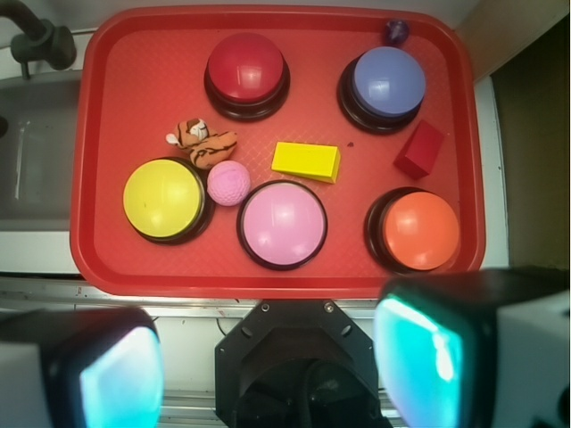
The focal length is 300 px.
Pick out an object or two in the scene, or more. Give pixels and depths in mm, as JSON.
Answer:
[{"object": "orange button", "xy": [419, 230], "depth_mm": 261}, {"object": "dark-red wedge block", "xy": [419, 148], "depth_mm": 284}, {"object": "red button", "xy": [247, 72], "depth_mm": 275}, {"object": "purple button", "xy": [385, 85], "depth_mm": 271}]

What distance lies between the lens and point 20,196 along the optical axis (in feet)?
1.013

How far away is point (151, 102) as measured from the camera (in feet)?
1.021

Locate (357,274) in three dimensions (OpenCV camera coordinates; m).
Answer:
(0.086, 0.056, 0.293)

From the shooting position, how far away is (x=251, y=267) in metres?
0.293

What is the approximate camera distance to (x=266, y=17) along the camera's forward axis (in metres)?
0.306

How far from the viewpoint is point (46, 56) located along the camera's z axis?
0.985ft

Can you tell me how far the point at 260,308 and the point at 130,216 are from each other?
0.481 ft

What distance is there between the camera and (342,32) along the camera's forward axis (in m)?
0.315

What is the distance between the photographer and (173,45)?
317 millimetres

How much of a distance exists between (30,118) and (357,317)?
423 mm

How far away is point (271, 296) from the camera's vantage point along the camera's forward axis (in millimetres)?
280

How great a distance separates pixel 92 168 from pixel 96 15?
7.39 inches

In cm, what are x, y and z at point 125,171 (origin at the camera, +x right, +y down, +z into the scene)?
(-15.4, -4.9, 30.5)

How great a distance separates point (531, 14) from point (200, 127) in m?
0.313
